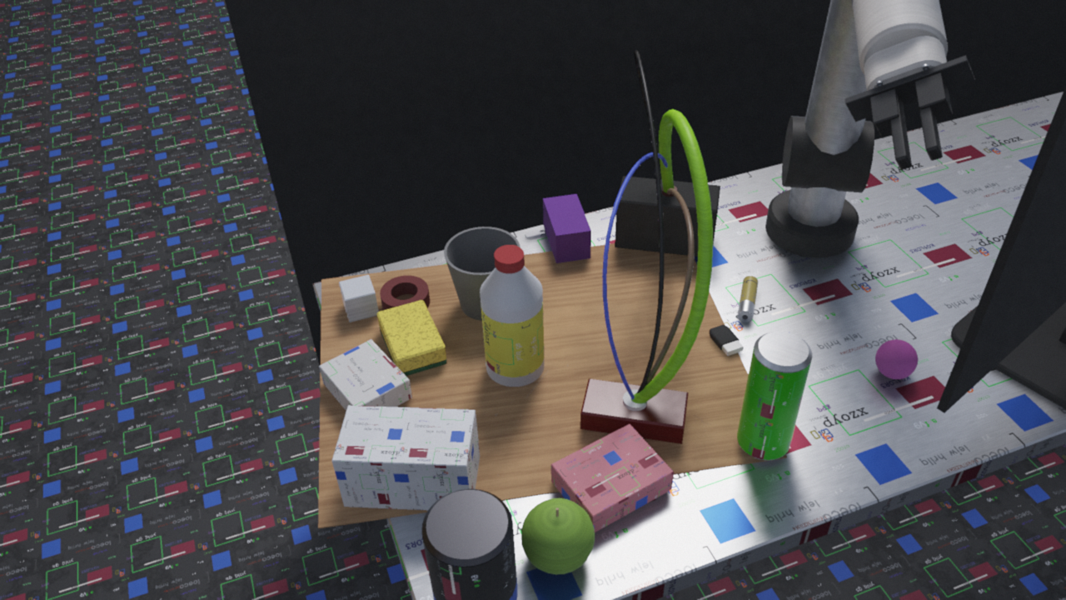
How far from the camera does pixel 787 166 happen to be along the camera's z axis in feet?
3.59

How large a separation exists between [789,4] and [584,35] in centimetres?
36.3

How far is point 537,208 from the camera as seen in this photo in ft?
5.11

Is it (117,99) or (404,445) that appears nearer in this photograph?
(404,445)

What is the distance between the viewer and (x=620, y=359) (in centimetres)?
102.3

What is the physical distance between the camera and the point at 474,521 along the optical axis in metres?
0.74

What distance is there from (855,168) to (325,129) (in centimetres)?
72.8

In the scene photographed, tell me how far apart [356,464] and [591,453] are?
225 millimetres

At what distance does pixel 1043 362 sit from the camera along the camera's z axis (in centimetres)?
99.1

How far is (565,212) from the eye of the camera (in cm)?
115.7

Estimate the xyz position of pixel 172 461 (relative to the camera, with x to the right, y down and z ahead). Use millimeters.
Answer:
(-761, 340, 1935)

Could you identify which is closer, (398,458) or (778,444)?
(398,458)

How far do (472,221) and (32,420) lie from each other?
1.20 meters

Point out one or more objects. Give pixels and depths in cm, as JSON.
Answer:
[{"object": "box", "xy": [366, 378], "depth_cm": 97.1}]

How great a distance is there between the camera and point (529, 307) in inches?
36.50

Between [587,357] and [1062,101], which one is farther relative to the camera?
[587,357]

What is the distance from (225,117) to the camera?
299.2 cm

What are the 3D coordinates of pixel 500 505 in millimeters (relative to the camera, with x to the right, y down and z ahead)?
(-27, 168, 751)
